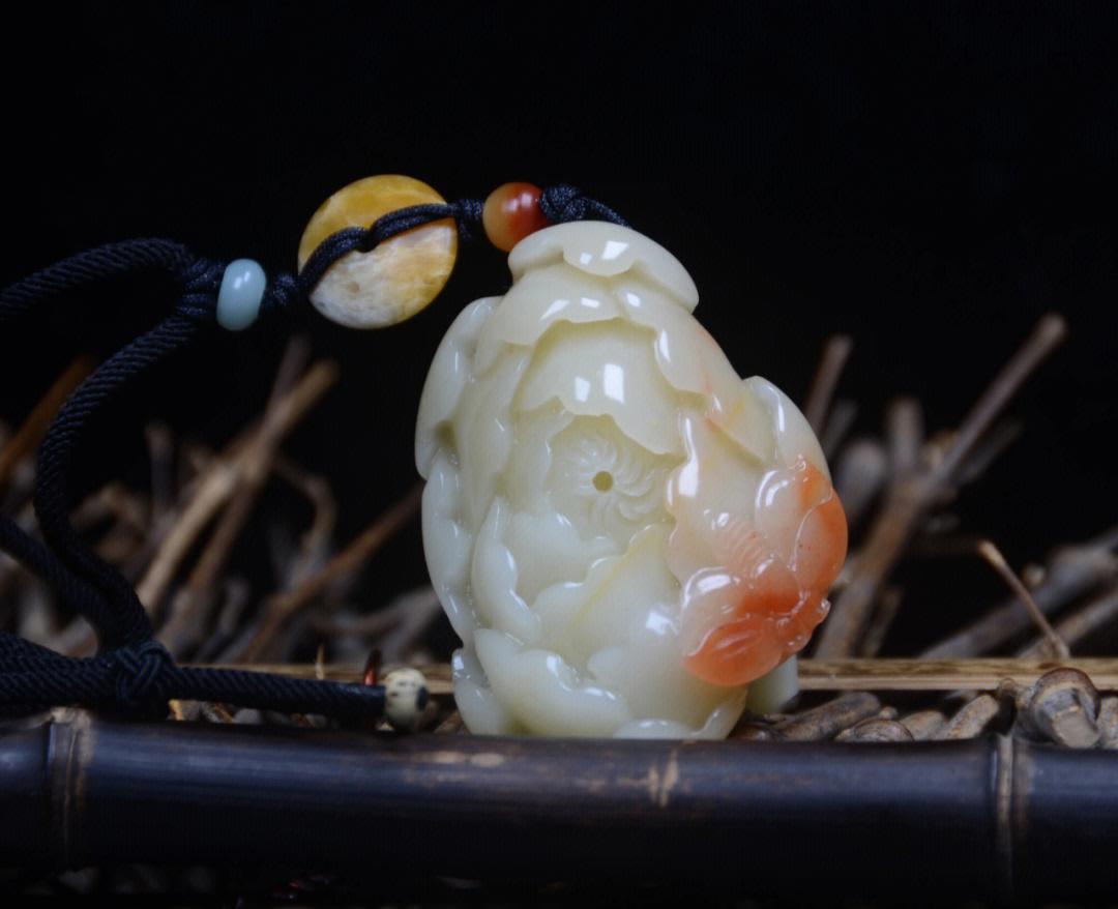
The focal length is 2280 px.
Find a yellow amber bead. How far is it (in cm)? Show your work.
Position in the image: (388, 262)
Edges: (346, 324), (417, 180)
Apparent span = sqrt((417 - 346)^2 + (324 - 180)^2) = 161 px
True span: about 1.7 cm
Depth = focal length * true span / apparent span = 2280 * 1.7 / 161 = 24.1 cm
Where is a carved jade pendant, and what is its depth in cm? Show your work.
Position in the image: (613, 499)
Edges: (550, 231), (671, 736)
Apparent span = sqrt((671 - 550)^2 + (736 - 231)^2) = 519 px
True span: about 5.1 cm
Depth = focal length * true span / apparent span = 2280 * 5.1 / 519 = 22.4 cm
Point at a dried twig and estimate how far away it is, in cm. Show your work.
Position in the image: (925, 495)
Edges: (819, 653), (1053, 315)
Apparent span = sqrt((1053 - 819)^2 + (653 - 315)^2) = 411 px
True span: about 5.3 cm
Depth = focal length * true span / apparent span = 2280 * 5.3 / 411 = 29.4 cm
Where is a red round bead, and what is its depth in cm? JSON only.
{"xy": [512, 213], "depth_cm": 23.9}
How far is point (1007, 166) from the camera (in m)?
0.293
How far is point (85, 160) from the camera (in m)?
0.290
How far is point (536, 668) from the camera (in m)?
0.221
